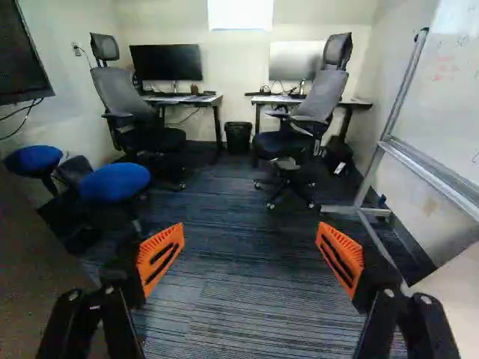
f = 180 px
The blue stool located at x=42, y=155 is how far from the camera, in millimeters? 1171 millimeters.
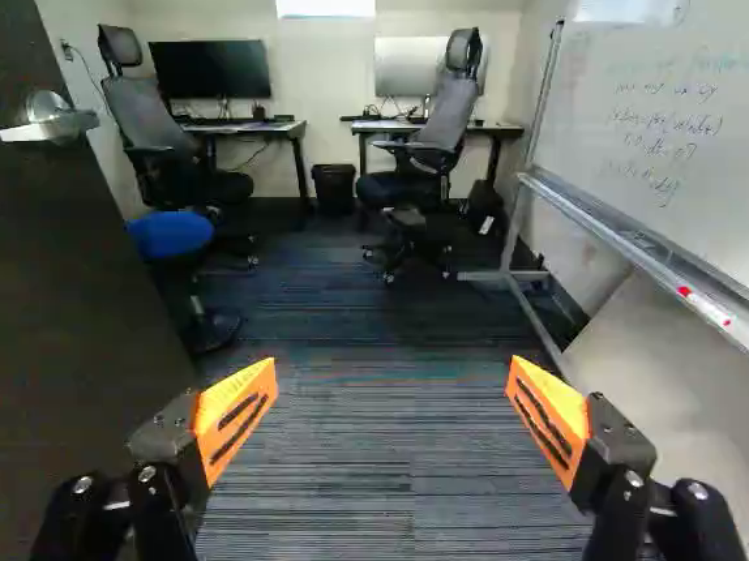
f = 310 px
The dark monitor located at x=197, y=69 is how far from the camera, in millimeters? 2276 millimeters.
